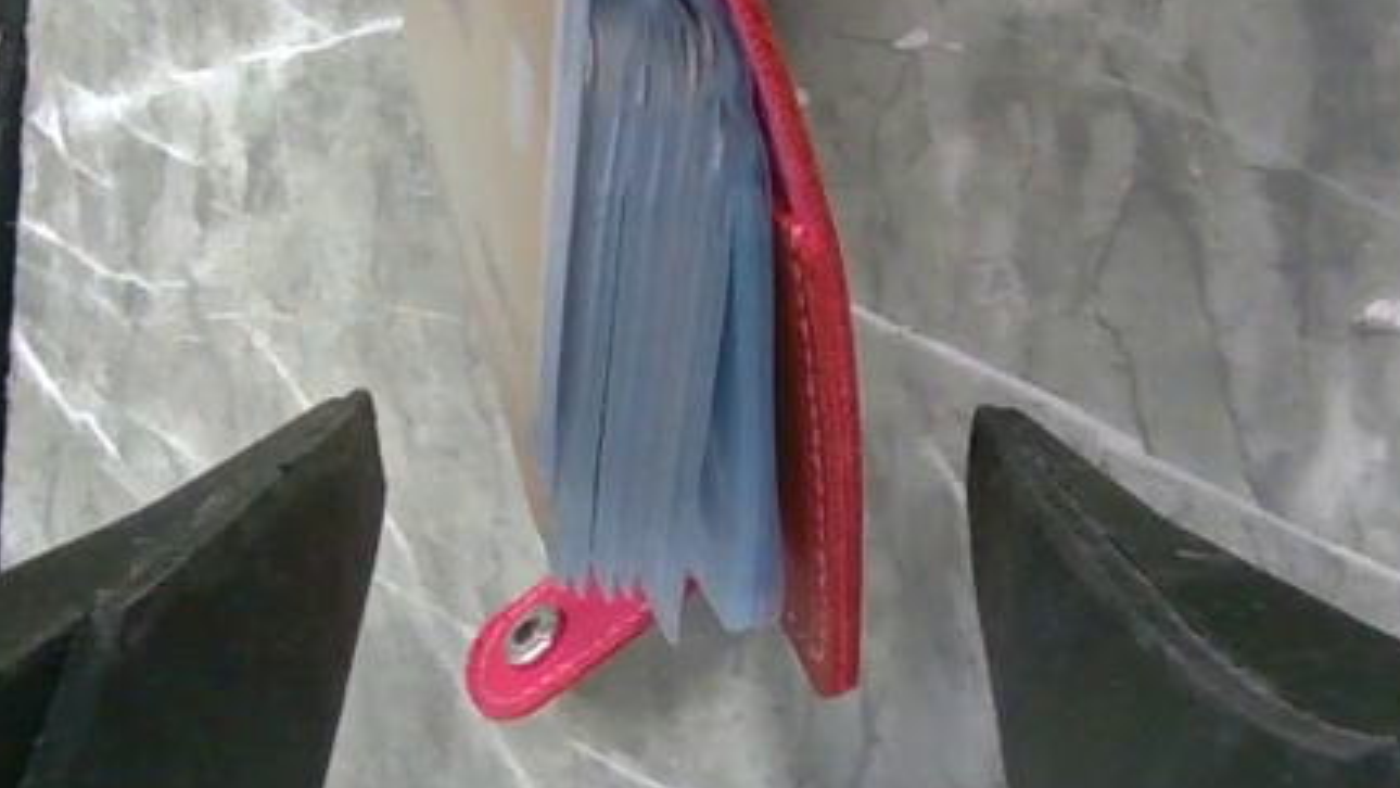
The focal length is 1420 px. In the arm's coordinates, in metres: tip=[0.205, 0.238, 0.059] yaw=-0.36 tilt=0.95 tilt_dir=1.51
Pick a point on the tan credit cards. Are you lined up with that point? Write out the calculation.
Tan credit cards: pixel (480, 14)
Going straight down, the gripper lands at: (664, 444)
Error right in the picture ≈ -0.003 m
Error up in the picture ≈ 0.040 m
Picture right, in the arm's axes = (cos(yaw), sin(yaw)) = (cos(-0.36), sin(-0.36)) = (0.936, -0.352)
Picture up, in the arm's axes = (-sin(yaw), cos(yaw)) = (0.352, 0.936)
Move = error right × picture right + error up × picture up = -0.003 × (0.936, -0.352) + 0.040 × (0.352, 0.936) = (0.011, 0.038) m
New position = tip + move = (0.205, 0.238) + (0.011, 0.038) = (0.216, 0.276) m
Length of the move = √(0.011² + 0.038²) = 0.040 m
Lined up (within 0.02 m)? 0.040 ≥ 0.02, so no
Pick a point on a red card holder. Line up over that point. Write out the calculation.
Red card holder: pixel (805, 340)
Going straight down, the gripper lands at: (664, 444)
Error right in the picture ≈ 0.025 m
Error up in the picture ≈ 0.013 m
Picture right, in the arm's axes = (cos(yaw), sin(yaw)) = (cos(-0.36), sin(-0.36)) = (0.936, -0.352)
Picture up, in the arm's axes = (-sin(yaw), cos(yaw)) = (0.352, 0.936)
Move = error right × picture right + error up × picture up = 0.025 × (0.936, -0.352) + 0.013 × (0.352, 0.936) = (0.028, 0.003) m
New position = tip + move = (0.205, 0.238) + (0.028, 0.003) = (0.233, 0.241) m
Length of the move = √(0.028² + 0.003²) = 0.028 m
Lined up before the move (within 0.02 m)? 0.028 ≥ 0.02, so no
